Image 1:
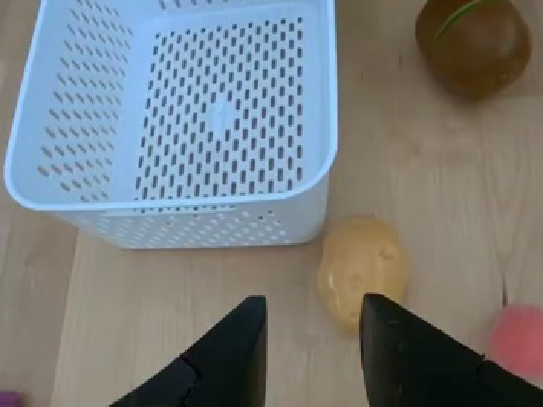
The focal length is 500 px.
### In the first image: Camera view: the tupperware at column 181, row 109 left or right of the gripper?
left

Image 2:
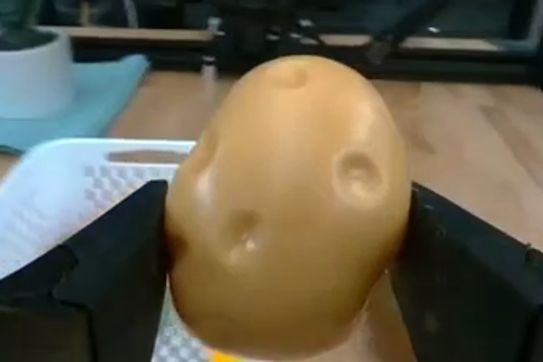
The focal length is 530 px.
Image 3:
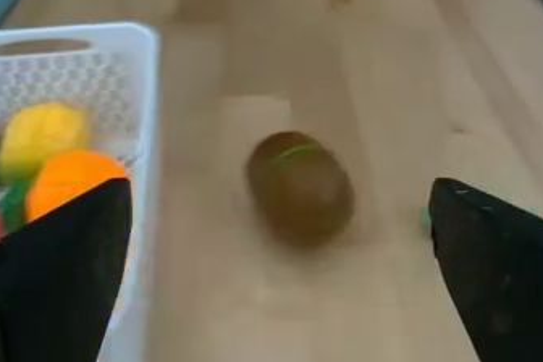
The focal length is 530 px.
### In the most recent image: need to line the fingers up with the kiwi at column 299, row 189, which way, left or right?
right

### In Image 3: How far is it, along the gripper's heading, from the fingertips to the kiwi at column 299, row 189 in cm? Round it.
13

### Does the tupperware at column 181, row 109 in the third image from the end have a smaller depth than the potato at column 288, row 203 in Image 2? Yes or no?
no

